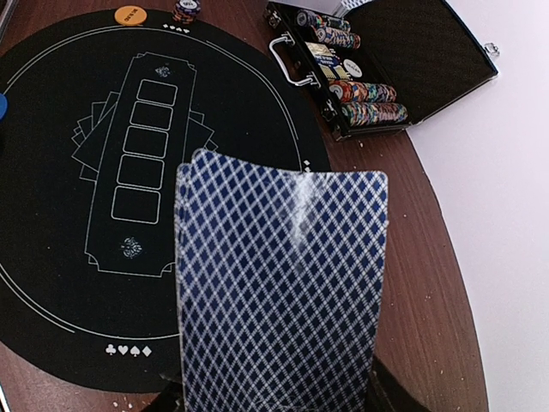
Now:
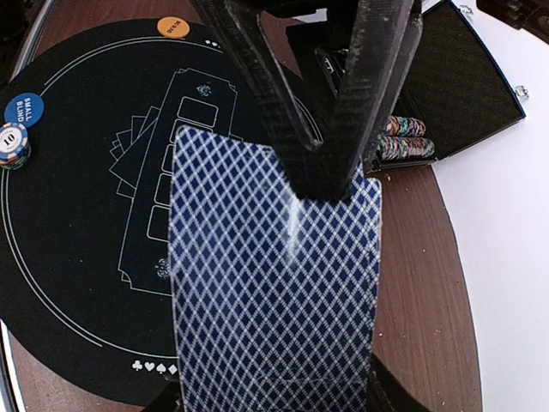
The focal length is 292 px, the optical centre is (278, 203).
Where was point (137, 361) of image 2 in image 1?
[110, 345]
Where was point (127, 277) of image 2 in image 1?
[94, 260]
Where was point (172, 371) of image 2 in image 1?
[146, 353]
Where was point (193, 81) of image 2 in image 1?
[151, 64]
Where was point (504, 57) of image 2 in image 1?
[471, 16]
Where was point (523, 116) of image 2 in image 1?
[495, 72]
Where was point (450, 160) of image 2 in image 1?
[425, 123]
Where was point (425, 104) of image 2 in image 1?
[394, 70]
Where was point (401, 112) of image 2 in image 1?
[369, 79]
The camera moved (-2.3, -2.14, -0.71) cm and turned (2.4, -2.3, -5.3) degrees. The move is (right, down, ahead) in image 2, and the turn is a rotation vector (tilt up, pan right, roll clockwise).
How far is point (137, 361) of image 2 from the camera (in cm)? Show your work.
Match in image 1: (110, 345)
Lens distortion: too large to triangulate
Depth ≈ 20.8 cm
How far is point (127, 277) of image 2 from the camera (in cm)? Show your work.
Match in image 1: (94, 260)
Lens distortion: too large to triangulate
Depth ≈ 23.0 cm
